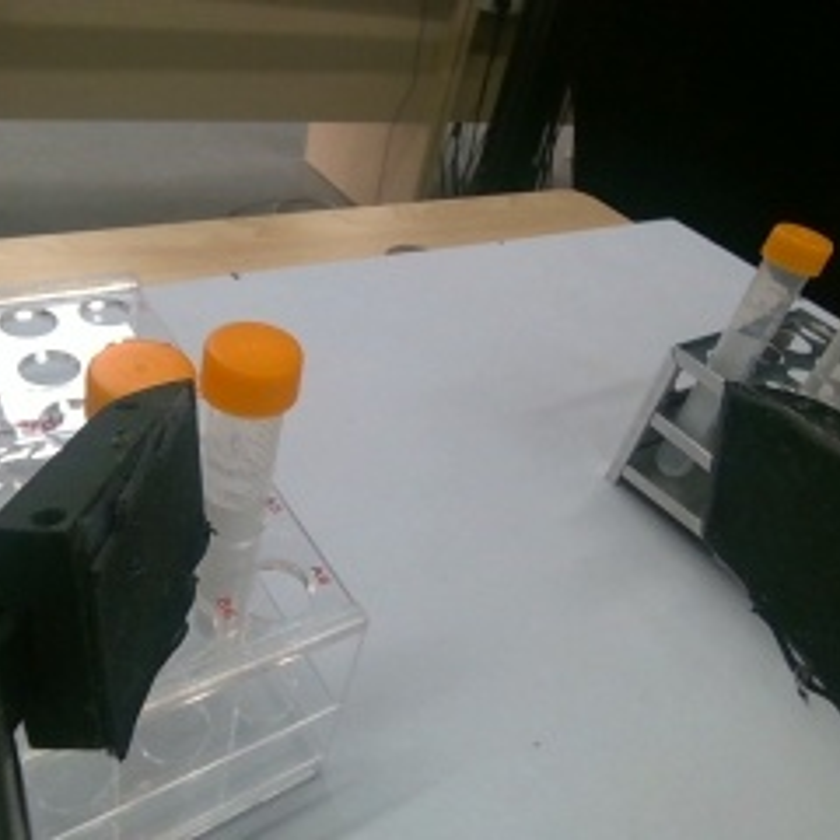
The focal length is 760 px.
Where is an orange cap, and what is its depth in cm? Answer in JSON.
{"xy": [250, 351], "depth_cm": 15.7}
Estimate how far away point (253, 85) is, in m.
1.565
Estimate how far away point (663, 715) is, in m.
0.254
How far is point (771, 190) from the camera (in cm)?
117.0
